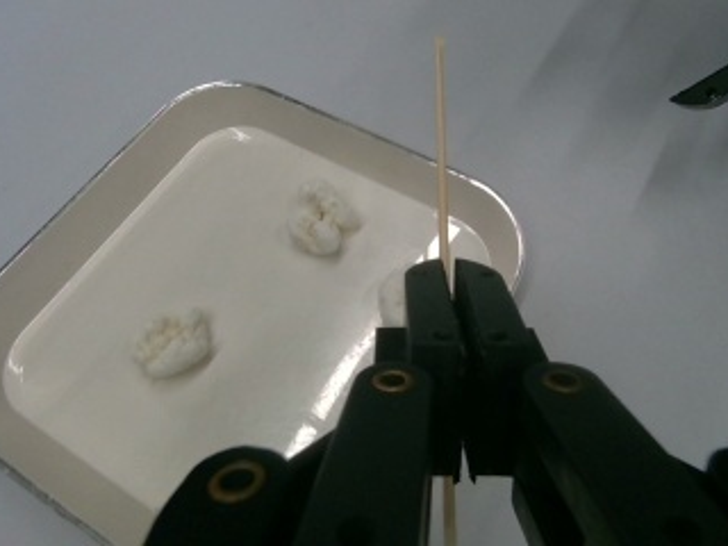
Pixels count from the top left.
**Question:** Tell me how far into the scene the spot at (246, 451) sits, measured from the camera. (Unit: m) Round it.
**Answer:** It's about 0.06 metres away.

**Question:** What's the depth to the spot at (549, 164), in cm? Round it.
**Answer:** About 20 centimetres.

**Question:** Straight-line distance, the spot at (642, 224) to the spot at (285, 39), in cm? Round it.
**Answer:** Around 18 centimetres, point to point.

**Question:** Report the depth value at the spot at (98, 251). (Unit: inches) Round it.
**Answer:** It's roughly 8 inches from the lens.

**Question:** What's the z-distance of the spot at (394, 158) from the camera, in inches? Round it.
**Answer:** 7 inches.

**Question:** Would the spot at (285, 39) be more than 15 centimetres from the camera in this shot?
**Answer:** yes

